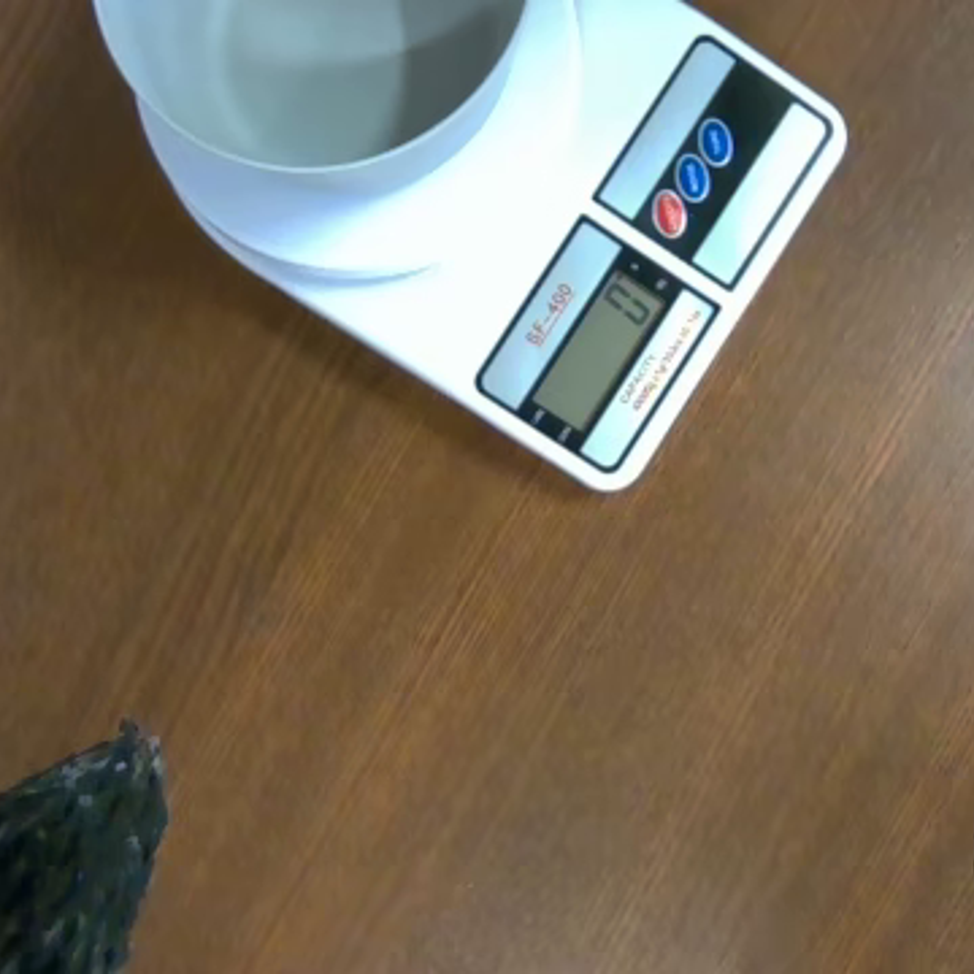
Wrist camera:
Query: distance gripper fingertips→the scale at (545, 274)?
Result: About 22.1 centimetres.
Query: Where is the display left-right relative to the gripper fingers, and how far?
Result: Right by 1.1 centimetres.
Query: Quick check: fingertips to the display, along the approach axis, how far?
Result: About 21.6 centimetres.
